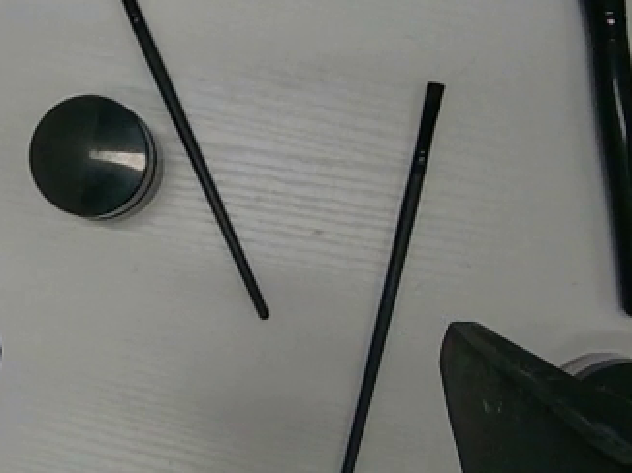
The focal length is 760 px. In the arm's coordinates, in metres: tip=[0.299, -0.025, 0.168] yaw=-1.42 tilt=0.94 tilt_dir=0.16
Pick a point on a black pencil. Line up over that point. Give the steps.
Black pencil: at (392, 285)
Where the gripper would land: (242, 311)
Offset right in the picture: about 0.059 m
Offset up in the picture: about 0.010 m
Picture right, in the arm's axes = (cos(yaw), sin(yaw)) = (cos(-1.42), sin(-1.42)) = (0.150, -0.989)
Picture up, in the arm's axes = (-sin(yaw), cos(yaw)) = (0.989, 0.150)
Move = offset right * picture right + offset up * picture up = 0.059 * (0.150, -0.989) + 0.010 * (0.989, 0.150) = (0.019, -0.057) m
Target = tip + move = (0.299, -0.025) + (0.019, -0.057) = (0.318, -0.082) m
Distance to move = sqrt(0.019^2 + (-0.057)^2) = 0.060 m
Already lined up (within 0.02 m)? 0.060 >= 0.02, so no
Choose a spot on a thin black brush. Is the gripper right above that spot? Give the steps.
Thin black brush: at (187, 136)
Where the gripper would land: (242, 311)
Offset right in the picture: about -0.022 m
Offset up in the picture: about 0.070 m
Picture right, in the arm's axes = (cos(yaw), sin(yaw)) = (cos(-1.42), sin(-1.42)) = (0.150, -0.989)
Picture up, in the arm's axes = (-sin(yaw), cos(yaw)) = (0.989, 0.150)
Move = offset right * picture right + offset up * picture up = -0.022 * (0.150, -0.989) + 0.070 * (0.989, 0.150) = (0.066, 0.032) m
Target = tip + move = (0.299, -0.025) + (0.066, 0.032) = (0.365, 0.007) m
Distance to move = sqrt(0.066^2 + 0.032^2) = 0.073 m
Lined up (within 0.02 m)? 0.073 >= 0.02, so no
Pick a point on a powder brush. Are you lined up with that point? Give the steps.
Powder brush: at (609, 63)
Where the gripper would land: (242, 311)
Offset right in the picture: about 0.141 m
Offset up in the picture: about 0.095 m
Picture right, in the arm's axes = (cos(yaw), sin(yaw)) = (cos(-1.42), sin(-1.42)) = (0.150, -0.989)
Picture up, in the arm's axes = (-sin(yaw), cos(yaw)) = (0.989, 0.150)
Move = offset right * picture right + offset up * picture up = 0.141 * (0.150, -0.989) + 0.095 * (0.989, 0.150) = (0.115, -0.125) m
Target = tip + move = (0.299, -0.025) + (0.115, -0.125) = (0.414, -0.150) m
Distance to move = sqrt(0.115^2 + (-0.125)^2) = 0.170 m
Lined up (within 0.02 m)? 0.170 >= 0.02, so no
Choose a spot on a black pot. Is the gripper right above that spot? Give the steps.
Black pot: at (94, 156)
Where the gripper would land: (242, 311)
Offset right in the picture: about -0.053 m
Offset up in the picture: about 0.058 m
Picture right, in the arm's axes = (cos(yaw), sin(yaw)) = (cos(-1.42), sin(-1.42)) = (0.150, -0.989)
Picture up, in the arm's axes = (-sin(yaw), cos(yaw)) = (0.989, 0.150)
Move = offset right * picture right + offset up * picture up = -0.053 * (0.150, -0.989) + 0.058 * (0.989, 0.150) = (0.049, 0.061) m
Target = tip + move = (0.299, -0.025) + (0.049, 0.061) = (0.348, 0.036) m
Distance to move = sqrt(0.049^2 + 0.061^2) = 0.078 m
Lined up (within 0.02 m)? 0.078 >= 0.02, so no
